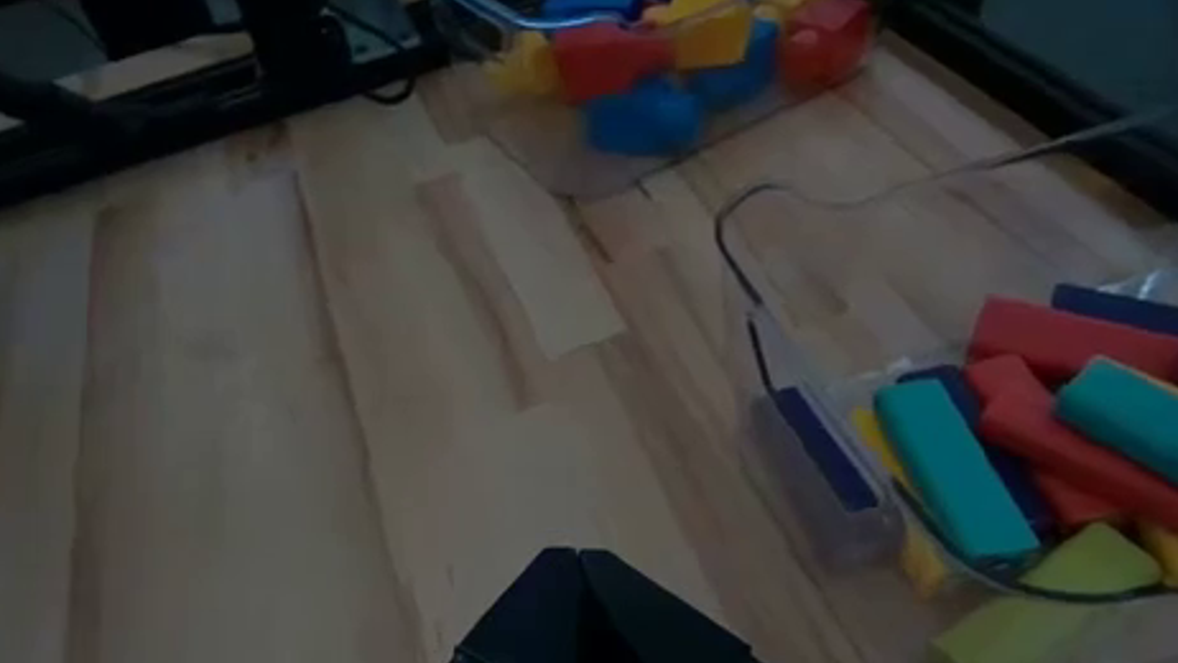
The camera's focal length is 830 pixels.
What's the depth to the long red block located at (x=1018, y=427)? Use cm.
about 28.9 centimeters
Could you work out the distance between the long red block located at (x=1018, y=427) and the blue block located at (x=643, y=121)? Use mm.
about 273 millimeters
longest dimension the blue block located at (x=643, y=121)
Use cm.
about 6.7 centimeters
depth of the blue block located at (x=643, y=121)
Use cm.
about 46.9 centimeters
